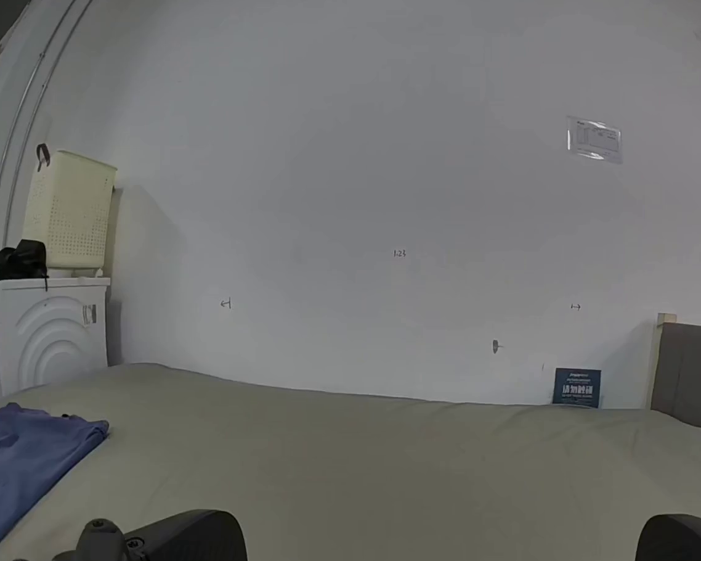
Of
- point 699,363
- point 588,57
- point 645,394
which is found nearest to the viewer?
point 699,363

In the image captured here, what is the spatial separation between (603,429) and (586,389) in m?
0.344

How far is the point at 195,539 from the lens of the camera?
0.061 metres

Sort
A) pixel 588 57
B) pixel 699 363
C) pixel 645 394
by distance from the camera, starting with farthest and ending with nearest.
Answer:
pixel 588 57 > pixel 645 394 > pixel 699 363

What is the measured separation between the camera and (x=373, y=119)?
1191 millimetres

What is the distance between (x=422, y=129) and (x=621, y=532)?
4.053 feet

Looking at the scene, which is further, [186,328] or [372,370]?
[186,328]

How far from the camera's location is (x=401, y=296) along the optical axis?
1.123 meters

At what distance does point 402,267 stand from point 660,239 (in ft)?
3.139

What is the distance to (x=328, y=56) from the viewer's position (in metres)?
1.255

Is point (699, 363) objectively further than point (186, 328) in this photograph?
No

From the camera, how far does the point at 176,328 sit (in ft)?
4.363

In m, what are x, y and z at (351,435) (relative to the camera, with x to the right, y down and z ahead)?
(-0.009, 0.333, 0.714)

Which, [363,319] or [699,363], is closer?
[699,363]

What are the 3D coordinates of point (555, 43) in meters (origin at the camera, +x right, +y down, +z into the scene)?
(0.724, -1.015, 1.060)

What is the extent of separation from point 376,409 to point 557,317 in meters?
0.659

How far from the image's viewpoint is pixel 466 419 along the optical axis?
815 millimetres

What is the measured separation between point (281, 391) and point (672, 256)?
1.463 metres

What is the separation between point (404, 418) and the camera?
2.716 feet

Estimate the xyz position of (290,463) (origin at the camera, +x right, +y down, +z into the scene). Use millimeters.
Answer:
(-122, 316, 569)

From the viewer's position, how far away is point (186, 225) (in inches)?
53.00

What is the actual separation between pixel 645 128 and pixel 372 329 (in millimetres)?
1308

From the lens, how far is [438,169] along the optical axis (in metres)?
1.126
